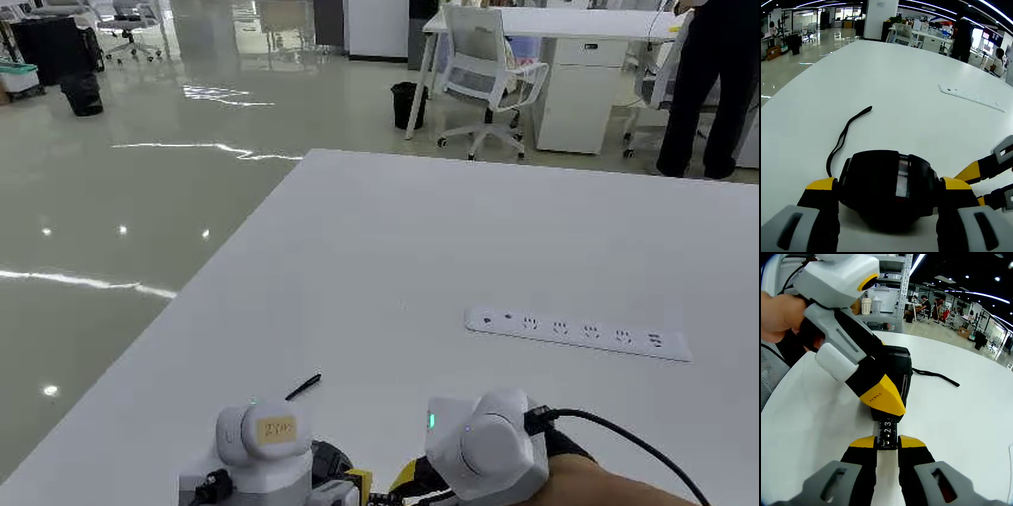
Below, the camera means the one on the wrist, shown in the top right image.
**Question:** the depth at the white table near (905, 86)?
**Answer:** ~33.6cm

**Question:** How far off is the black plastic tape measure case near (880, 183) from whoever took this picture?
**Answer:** ~7.6cm

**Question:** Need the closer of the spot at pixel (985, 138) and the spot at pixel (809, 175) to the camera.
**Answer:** The spot at pixel (809, 175)

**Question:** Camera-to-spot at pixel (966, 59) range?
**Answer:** ~222.0cm

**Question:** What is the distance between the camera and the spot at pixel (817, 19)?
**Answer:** ~351.8cm

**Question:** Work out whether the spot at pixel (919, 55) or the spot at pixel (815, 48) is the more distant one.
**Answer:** The spot at pixel (815, 48)

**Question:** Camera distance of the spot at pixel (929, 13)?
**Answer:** ~407.7cm

